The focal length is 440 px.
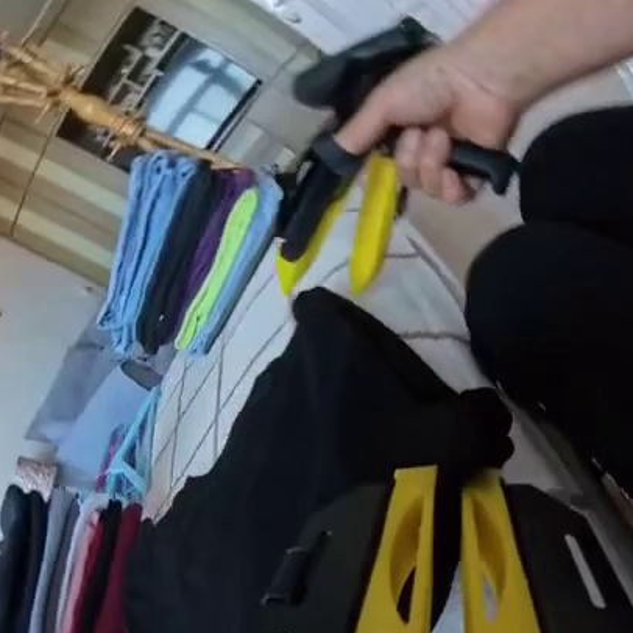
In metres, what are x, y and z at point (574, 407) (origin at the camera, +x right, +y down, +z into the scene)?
(0.183, 0.056, 0.273)

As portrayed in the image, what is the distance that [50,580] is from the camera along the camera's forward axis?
575 millimetres

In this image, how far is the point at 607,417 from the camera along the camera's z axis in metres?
0.242

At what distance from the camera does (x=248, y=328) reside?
0.846m

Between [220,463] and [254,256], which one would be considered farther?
[254,256]

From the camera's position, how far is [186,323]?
1.095m

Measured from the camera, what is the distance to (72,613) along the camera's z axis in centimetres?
57.2

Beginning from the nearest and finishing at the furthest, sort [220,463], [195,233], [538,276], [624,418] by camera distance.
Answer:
[624,418], [538,276], [220,463], [195,233]

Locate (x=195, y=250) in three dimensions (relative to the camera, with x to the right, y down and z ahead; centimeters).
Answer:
(-27.1, -15.8, 101.7)

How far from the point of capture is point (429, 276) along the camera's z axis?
22.52 inches

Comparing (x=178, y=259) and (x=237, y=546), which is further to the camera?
(x=178, y=259)

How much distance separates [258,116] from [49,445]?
9.850 feet

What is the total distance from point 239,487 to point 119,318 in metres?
0.734

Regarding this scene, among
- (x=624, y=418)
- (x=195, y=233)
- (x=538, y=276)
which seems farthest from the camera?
(x=195, y=233)

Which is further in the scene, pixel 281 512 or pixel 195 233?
pixel 195 233

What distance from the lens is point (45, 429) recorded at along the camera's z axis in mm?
2825

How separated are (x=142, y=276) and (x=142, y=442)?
2.000ft

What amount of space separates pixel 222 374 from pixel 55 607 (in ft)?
1.693

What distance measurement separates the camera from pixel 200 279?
105.0 cm

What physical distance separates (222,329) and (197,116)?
356.2cm

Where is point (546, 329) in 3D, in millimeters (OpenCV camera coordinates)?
(168, 2, 301)

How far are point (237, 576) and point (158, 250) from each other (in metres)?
0.787

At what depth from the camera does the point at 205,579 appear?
0.416m
